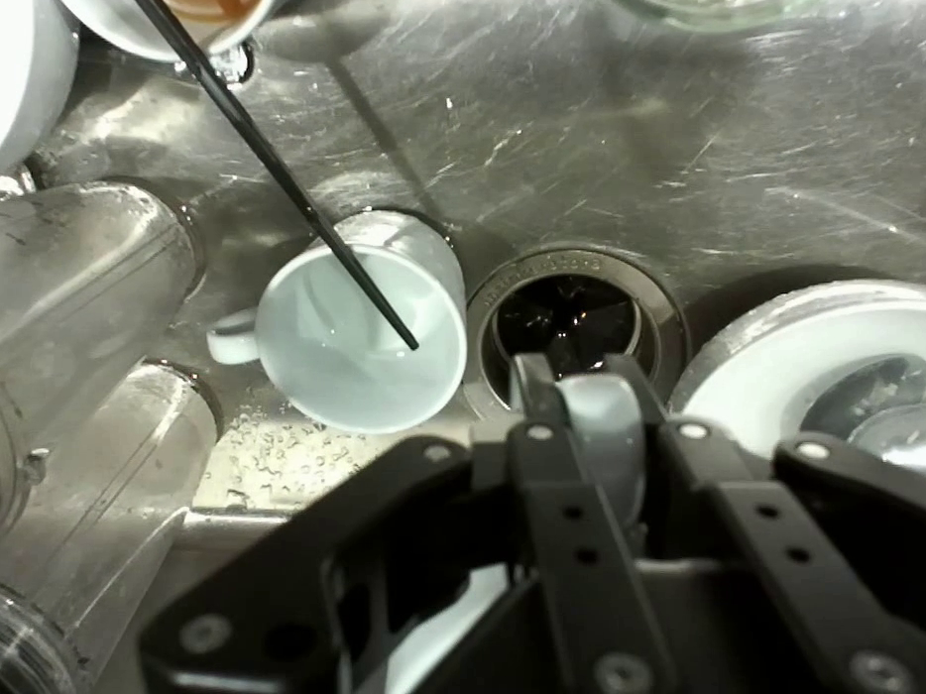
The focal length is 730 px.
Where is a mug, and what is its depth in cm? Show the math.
Position in the image: (371, 385)
Endpoints: (294, 258), (429, 417)
Size in pixels = sqrt((429 - 294)**2 + (417 - 258)**2) = 209 px
True size ~ 8.7 cm
Distance = focal length * true size / size in pixels = 730 * 8.7 / 209 = 30.4 cm
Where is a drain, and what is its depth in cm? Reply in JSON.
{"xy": [569, 305], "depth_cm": 37.4}
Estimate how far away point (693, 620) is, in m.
0.087
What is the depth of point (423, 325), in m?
0.294
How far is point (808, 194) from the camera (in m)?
0.318
